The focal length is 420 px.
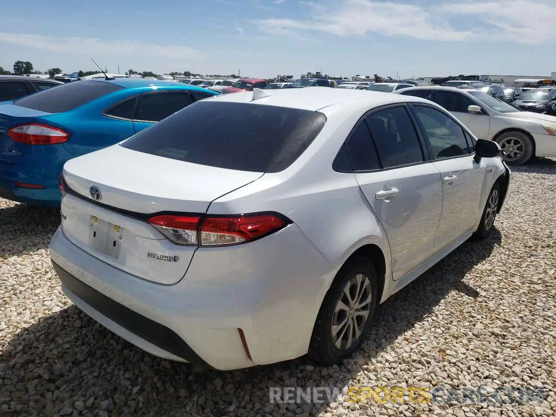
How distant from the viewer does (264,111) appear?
109 inches

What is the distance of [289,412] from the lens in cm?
228

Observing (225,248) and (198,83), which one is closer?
(225,248)

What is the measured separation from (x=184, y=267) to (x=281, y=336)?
1.97 feet

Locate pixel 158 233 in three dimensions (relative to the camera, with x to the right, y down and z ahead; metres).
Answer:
(-0.55, 0.11, 1.94)

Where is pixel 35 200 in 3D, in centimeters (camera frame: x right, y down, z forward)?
(-244, -8, 424)

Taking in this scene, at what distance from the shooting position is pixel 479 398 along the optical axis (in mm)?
2482

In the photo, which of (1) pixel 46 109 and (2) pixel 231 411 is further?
(1) pixel 46 109

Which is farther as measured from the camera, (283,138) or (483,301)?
(483,301)

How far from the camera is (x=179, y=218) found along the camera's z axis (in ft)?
6.19

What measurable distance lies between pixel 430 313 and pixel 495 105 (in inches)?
330

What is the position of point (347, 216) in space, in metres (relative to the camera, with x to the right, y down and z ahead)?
(0.38, 0.05, 2.33)

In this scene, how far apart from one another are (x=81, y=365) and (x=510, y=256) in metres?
4.19

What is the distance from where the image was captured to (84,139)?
4.41m

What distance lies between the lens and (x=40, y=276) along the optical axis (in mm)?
3591

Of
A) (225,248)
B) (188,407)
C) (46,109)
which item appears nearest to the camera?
(225,248)

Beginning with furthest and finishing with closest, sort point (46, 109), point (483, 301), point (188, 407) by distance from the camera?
point (46, 109) > point (483, 301) > point (188, 407)

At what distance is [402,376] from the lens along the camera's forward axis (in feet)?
8.61

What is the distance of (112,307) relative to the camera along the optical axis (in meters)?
2.15

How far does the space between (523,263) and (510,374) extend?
6.65 feet

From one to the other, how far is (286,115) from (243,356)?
146 cm

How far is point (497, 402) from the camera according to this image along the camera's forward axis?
2.46 meters

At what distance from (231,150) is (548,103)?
1963cm
